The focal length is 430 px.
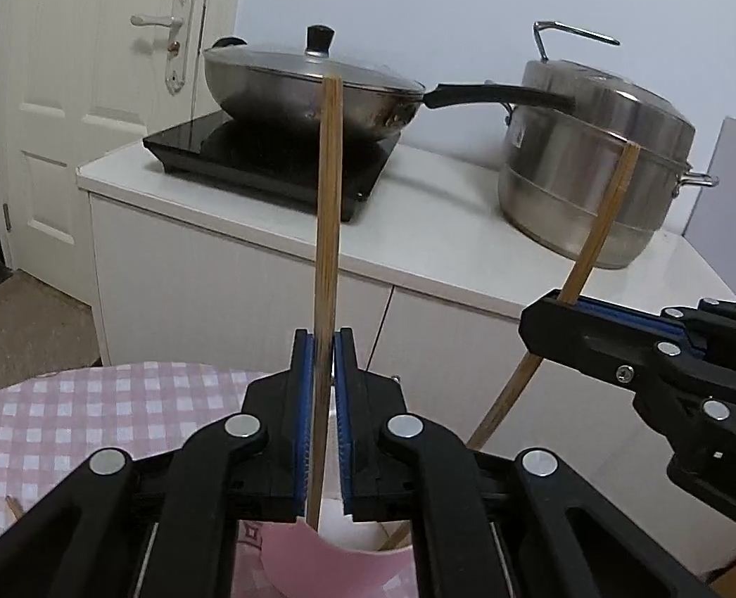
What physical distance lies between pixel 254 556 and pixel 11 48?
4.729ft

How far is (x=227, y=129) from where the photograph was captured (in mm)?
526

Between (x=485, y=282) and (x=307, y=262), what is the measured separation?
178 mm

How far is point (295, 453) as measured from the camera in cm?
7.9

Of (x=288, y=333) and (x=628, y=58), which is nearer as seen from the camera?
(x=288, y=333)

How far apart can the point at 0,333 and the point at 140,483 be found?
1.469m

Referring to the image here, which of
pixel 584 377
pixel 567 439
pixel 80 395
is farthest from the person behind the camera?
pixel 567 439

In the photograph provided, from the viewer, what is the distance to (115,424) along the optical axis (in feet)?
0.876

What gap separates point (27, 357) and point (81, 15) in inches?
38.89

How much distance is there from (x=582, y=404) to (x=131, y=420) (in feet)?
1.508

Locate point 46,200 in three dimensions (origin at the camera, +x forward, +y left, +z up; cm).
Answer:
(107.0, 100.5, 27.5)

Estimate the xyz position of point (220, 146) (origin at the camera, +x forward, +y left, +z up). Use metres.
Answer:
(0.469, 0.173, 0.177)

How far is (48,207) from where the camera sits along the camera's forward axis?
1.084 m

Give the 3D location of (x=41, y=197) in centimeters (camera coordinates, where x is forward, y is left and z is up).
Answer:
(106.7, 102.8, 28.7)

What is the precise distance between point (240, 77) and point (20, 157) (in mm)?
1122

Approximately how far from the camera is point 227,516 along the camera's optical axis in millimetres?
61

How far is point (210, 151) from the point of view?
0.447 m

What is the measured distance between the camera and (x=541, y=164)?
1.650 feet

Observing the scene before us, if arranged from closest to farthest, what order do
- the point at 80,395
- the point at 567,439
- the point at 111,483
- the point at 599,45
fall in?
the point at 111,483 → the point at 80,395 → the point at 567,439 → the point at 599,45

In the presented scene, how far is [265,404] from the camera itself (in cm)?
9.0

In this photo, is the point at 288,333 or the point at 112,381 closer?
the point at 112,381

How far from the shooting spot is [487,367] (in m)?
0.454

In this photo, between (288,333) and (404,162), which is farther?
(404,162)
